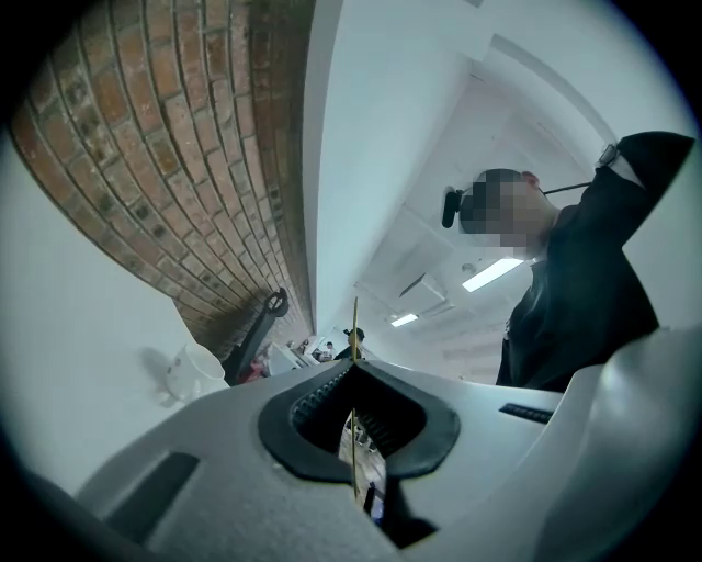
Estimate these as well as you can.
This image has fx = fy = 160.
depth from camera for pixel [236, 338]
From where the picture was taken, pixel [236, 338] is about 101.9cm away.
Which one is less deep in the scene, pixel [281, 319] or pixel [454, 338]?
Pixel [281, 319] and pixel [454, 338] differ in depth, and the closer of them is pixel [281, 319].
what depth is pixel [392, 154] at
From the lens, pixel [392, 154] is about 82.6cm away.
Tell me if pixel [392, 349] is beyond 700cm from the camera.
Nope.
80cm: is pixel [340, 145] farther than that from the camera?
Nope.
